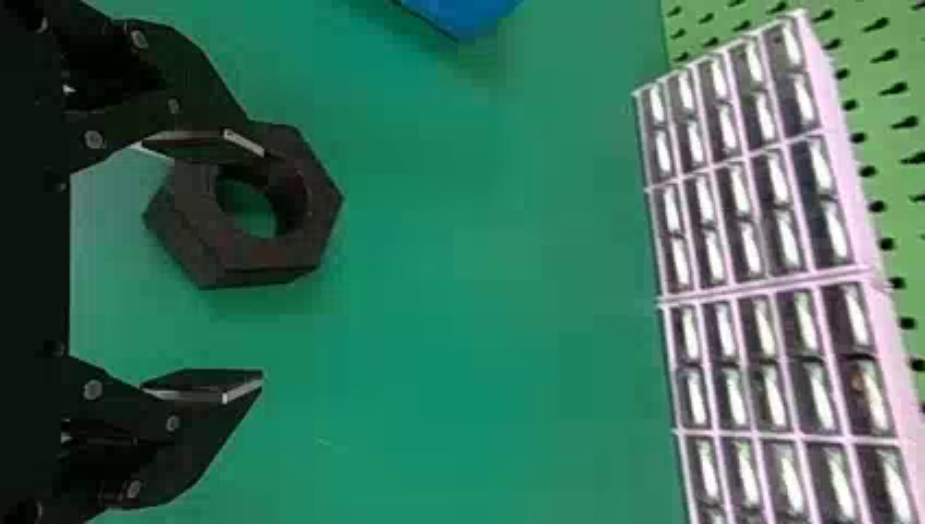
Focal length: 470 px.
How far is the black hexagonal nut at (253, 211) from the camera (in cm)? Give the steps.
True size ≈ 9.1 cm
Endpoints: (171, 251), (329, 176)
Size in pixels = √((329 − 171)² + (251 − 176)²) = 175 px
Distance from the camera = focal length × true size / size in pixels = 470 × 9.1 / 175 = 24.4 cm
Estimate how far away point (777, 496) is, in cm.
50.5
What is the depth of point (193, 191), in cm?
22.4
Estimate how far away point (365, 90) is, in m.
0.374
